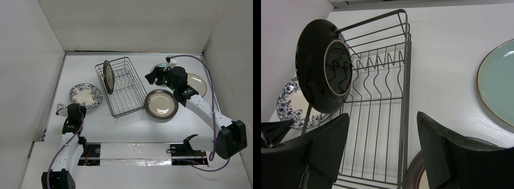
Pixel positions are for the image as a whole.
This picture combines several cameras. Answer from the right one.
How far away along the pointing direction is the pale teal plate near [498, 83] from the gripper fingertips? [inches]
Roughly 5.6 inches.
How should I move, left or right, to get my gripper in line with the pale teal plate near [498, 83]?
That's right.
